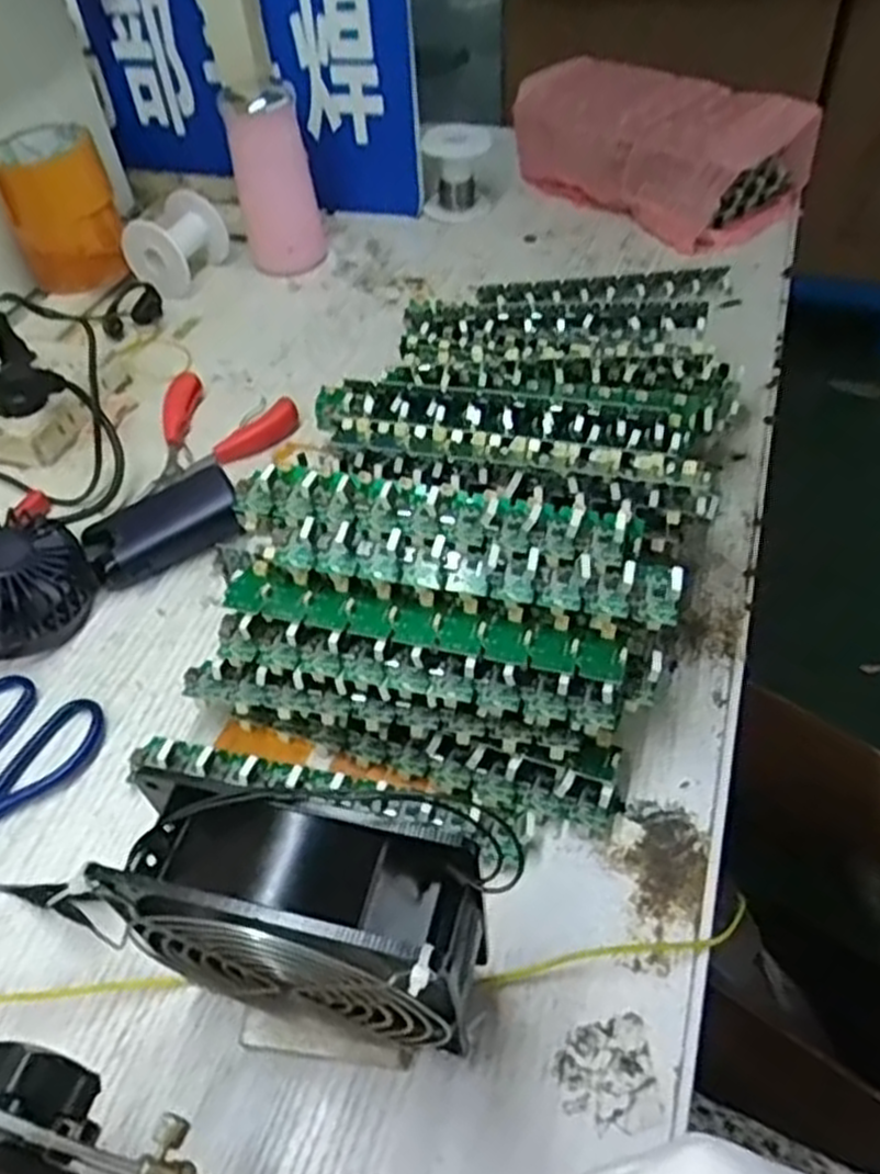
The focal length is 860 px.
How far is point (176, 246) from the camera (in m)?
0.705
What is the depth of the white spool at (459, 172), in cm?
78.7
